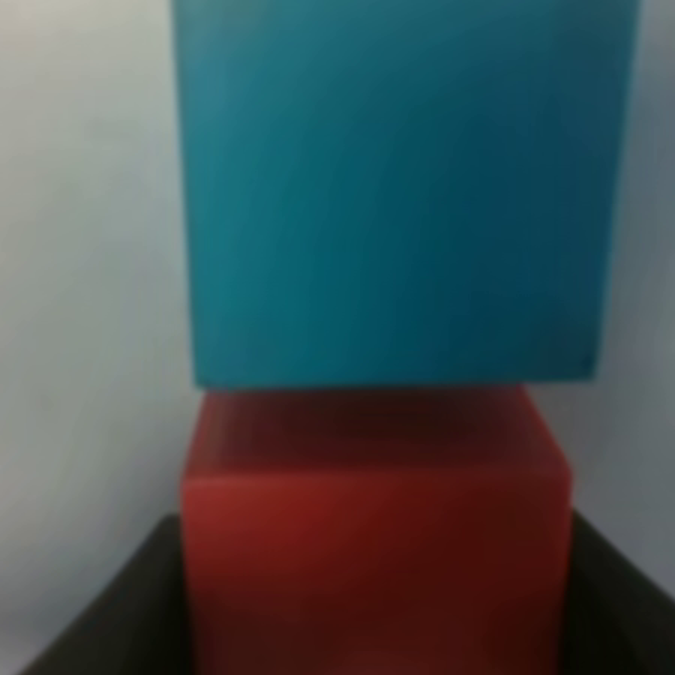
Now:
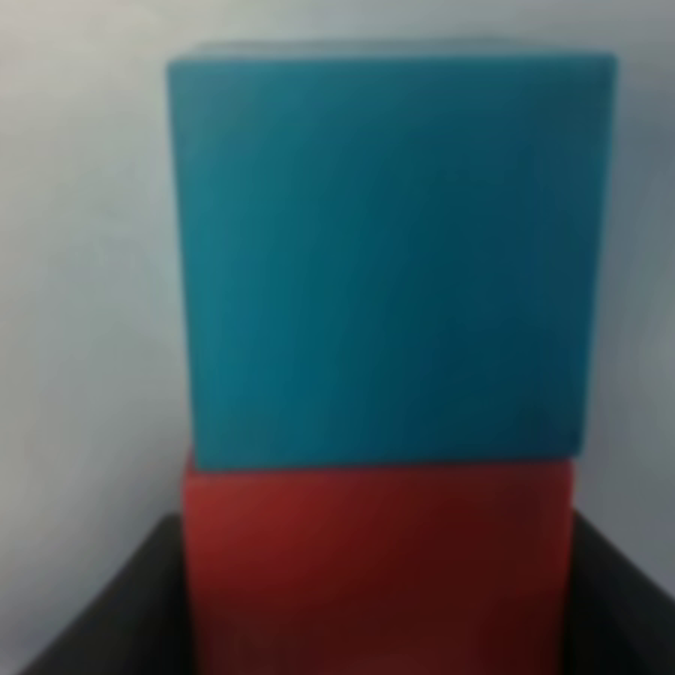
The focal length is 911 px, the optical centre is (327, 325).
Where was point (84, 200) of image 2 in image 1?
[71, 112]
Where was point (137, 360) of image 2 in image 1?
[132, 280]
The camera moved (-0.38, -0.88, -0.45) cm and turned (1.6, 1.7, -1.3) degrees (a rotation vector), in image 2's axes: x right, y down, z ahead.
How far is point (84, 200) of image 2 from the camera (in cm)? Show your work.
In image 1: (71, 112)
Lens distortion: small
Corrected for the turn = (71, 112) rotated by (-1.6, -1.7, 1.3) degrees = (48, 131)
Parallax in y = 131 − 200 = -69 px
Pixels from centre = 131 − 325 = -194 px
Depth = (focal length × move down − pixels from centre × move ahead) ÷ parallax = (911 × (-0.88) − (-194) × (-0.45)) ÷ (-69) = (-801.68 − 87.3) ÷ (-69) = -888.98 ÷ (-69) = 12.9 cm
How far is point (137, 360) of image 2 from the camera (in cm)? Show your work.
In image 1: (132, 280)
Lens distortion: small
Corrected for the turn = (132, 280) rotated by (-1.6, -1.7, 1.3) degrees = (105, 301)
Parallax in y = 301 − 360 = -59 px
Pixels from centre = 301 − 325 = -24 px
Depth = (focal length × move down − pixels from centre × move ahead) ÷ parallax = (911 × (-0.88) − (-24) × (-0.45)) ÷ (-59) = (-801.68 − 10.8) ÷ (-59) = -812.48 ÷ (-59) = 13.8 cm
